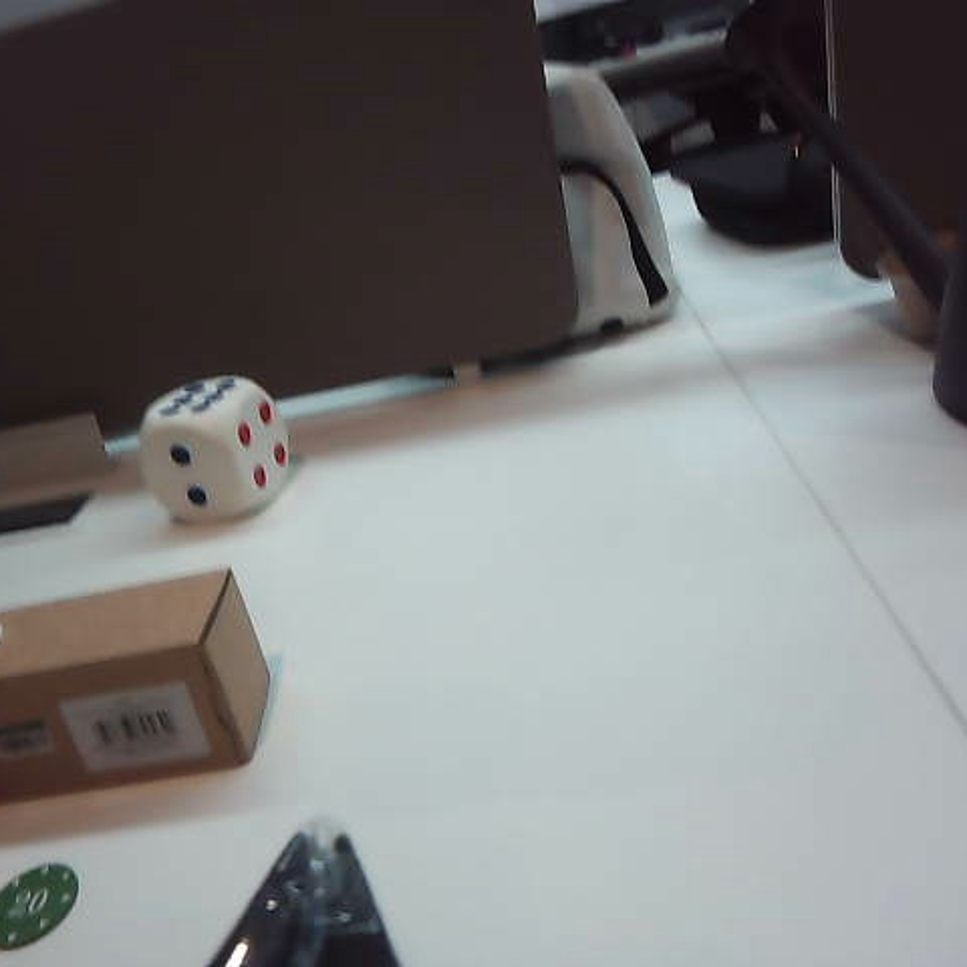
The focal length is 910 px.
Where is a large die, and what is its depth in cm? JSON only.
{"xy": [214, 438], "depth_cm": 62.6}
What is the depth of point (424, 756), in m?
0.398
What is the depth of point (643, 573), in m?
0.484
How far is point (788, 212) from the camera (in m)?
0.916
